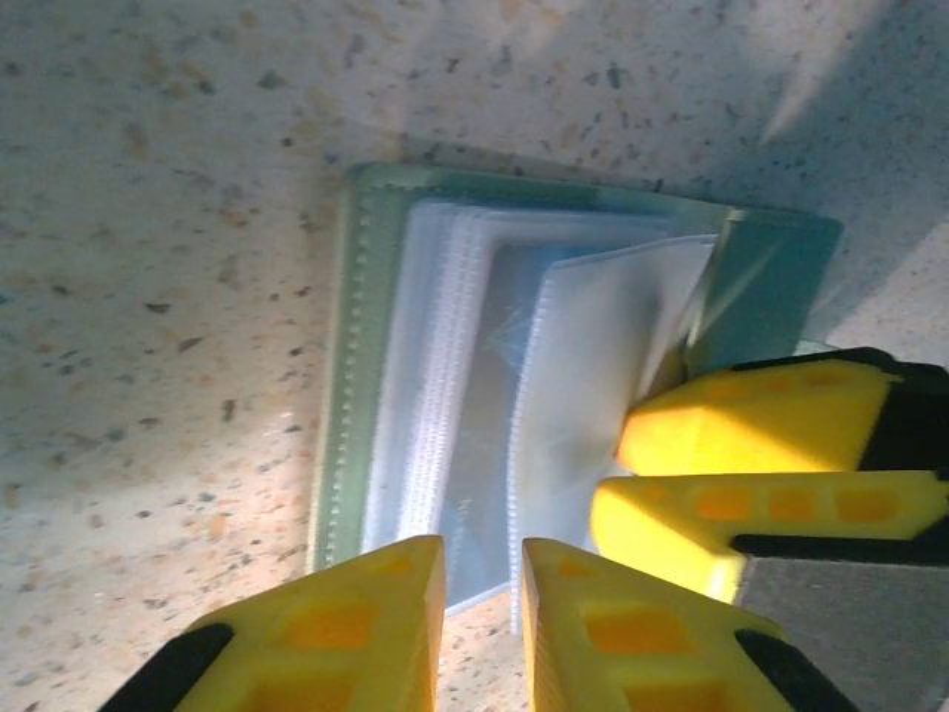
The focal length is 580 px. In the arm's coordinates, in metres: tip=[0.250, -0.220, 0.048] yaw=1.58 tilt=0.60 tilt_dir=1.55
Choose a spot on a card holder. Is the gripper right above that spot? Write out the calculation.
Card holder: pixel (344, 371)
Where the gripper would land: (389, 458)
Offset right in the picture: about -0.006 m
Offset up in the picture: about 0.020 m
Picture right, in the arm's axes = (cos(yaw), sin(yaw)) = (cos(1.58), sin(1.58)) = (-0.009, 1.000)
Picture up, in the arm's axes = (-sin(yaw), cos(yaw)) = (-1.000, -0.009)
Move = offset right * picture right + offset up * picture up = -0.006 * (-0.009, 1.000) + 0.020 * (-1.000, -0.009) = (-0.020, -0.006) m
Target = tip + move = (0.250, -0.220) + (-0.020, -0.006) = (0.230, -0.226) m
Distance to move = sqrt((-0.020)^2 + (-0.006)^2) = 0.021 m
Lined up (within 0.02 m)? 0.021 >= 0.02, so no
